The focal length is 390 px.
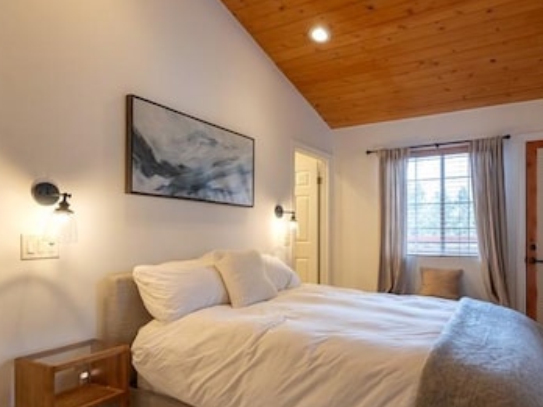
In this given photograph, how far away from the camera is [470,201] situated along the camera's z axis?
413 cm

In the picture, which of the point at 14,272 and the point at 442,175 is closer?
the point at 14,272

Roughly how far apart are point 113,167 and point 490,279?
3.61m

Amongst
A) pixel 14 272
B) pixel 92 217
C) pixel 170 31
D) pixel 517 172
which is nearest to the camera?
pixel 14 272

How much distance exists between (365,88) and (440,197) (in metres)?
1.49

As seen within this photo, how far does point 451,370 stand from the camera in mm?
1370

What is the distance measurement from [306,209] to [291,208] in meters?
0.82

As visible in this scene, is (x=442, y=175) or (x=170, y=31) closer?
(x=170, y=31)

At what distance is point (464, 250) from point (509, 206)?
67 cm

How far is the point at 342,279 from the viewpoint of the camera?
16.3ft

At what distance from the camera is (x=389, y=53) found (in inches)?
146

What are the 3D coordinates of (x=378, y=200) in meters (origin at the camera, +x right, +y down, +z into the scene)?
(1.35, -0.03, 4.73)

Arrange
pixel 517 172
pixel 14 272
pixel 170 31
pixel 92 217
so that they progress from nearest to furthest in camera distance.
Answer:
pixel 14 272, pixel 92 217, pixel 170 31, pixel 517 172

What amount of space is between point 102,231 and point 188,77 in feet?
4.58

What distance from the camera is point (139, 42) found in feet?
9.77

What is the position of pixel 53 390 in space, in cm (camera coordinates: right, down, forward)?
(-100, 89, 197)

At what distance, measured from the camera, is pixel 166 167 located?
306 centimetres

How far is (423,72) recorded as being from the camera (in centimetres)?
382

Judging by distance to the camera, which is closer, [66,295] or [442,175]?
[66,295]

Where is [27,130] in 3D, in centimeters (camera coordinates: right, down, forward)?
(-125, -37, 233)

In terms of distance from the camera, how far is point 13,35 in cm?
231

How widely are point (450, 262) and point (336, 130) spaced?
2208 mm

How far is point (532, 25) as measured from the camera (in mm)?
3019
